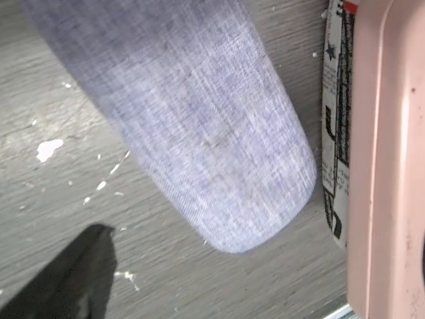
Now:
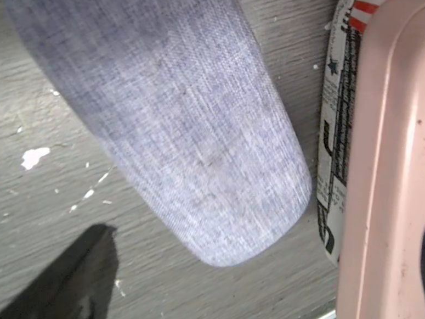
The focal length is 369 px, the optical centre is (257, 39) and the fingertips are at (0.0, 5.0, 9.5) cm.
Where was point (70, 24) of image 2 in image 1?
[81, 10]
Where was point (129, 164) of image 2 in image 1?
[139, 146]
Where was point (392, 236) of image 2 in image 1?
[395, 208]
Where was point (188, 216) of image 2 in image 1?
[198, 197]
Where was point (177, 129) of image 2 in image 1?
[184, 110]
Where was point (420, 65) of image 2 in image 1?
[409, 36]
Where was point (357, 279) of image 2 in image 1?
[365, 255]
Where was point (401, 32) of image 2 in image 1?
[390, 7]
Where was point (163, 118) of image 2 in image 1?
[170, 99]
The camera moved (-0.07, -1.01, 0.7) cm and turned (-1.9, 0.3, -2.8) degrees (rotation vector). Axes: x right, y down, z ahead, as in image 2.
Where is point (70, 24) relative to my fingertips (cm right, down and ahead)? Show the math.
Match in image 1: (81, 10)
Lens distortion: small
Without the rotation = (81, 10) rotated by (1.9, -0.3, 2.8) degrees = (80, -11)
Disparity in y = -11 − 24 = -35 px
Pixels from centre = -11 − 39 = -50 px
Depth = (focal length × move down − pixels from centre × move ahead) ÷ disparity = (369 × (-1.01) − (-50) × 0.7) ÷ (-35) = (-372.69 − (-35)) ÷ (-35) = -337.69 ÷ (-35) = 9.6 cm
Right of the camera = (x − centre x) × depth ÷ focal length = (70 − 257) × 9.6 ÷ 369 = -4.9 cm
Down from the camera = (y − centre y) × depth ÷ focal length = (24 − 39) × 9.6 ÷ 369 = -0.4 cm
Offset = (right, down, depth) − fingertips = (-4.9, -0.4, 9.6) − (0.0, 5.0, 9.5) = (-4.9, -5.4, 0.1) cm
Between the fingers? no
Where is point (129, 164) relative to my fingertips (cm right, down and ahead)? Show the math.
Match in image 1: (139, 146)
Lens distortion: small
Without the rotation = (139, 146) rotated by (1.9, -0.3, 2.8) degrees = (133, 127)
Disparity in y = 127 − 164 = -37 px
Pixels from centre = 127 − 39 = 88 px
Depth = (focal length × move down − pixels from centre × move ahead) ÷ disparity = (369 × (-1.01) − 88 × 0.7) ÷ (-37) = (-372.69 − 61.6) ÷ (-37) = -434.29 ÷ (-37) = 11.7 cm
Right of the camera ≈ -4.1 cm
Down from the camera ≈ 3.8 cm
Offset = (right, down, depth) − fingertips = (-4.1, 3.8, 11.7) − (0.0, 5.0, 9.5) = (-4.1, -1.2, 2.2) cm
Between the fingers? no
